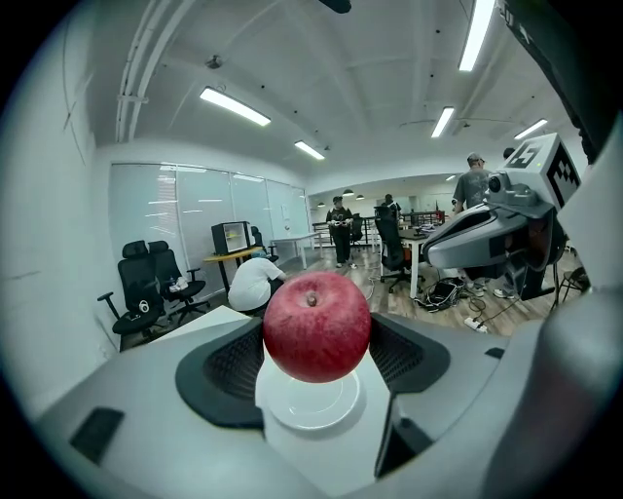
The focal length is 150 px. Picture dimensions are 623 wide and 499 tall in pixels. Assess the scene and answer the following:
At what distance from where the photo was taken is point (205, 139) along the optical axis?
200.7 centimetres

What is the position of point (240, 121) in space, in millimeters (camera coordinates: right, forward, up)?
(-1511, 2319, 2626)

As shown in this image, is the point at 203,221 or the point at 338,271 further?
the point at 338,271

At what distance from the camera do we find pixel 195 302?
6.313 feet

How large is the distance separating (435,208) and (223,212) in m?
6.74

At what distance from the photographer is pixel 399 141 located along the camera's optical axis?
3.44 meters

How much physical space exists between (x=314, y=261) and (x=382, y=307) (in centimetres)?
240.6

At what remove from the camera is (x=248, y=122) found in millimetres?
2425

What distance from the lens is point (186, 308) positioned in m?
1.55

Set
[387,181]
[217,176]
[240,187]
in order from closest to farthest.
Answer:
1. [217,176]
2. [240,187]
3. [387,181]

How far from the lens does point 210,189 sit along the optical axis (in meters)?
2.24

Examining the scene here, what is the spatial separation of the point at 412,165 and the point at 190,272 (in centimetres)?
571.6

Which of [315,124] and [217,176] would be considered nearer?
[217,176]

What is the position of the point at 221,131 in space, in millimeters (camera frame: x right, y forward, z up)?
(-1882, 2245, 2378)

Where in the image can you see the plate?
(313,402)

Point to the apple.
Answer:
(316, 326)

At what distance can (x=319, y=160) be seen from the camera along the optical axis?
4.58 meters

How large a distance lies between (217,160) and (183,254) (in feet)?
6.10

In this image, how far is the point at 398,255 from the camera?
1665 millimetres
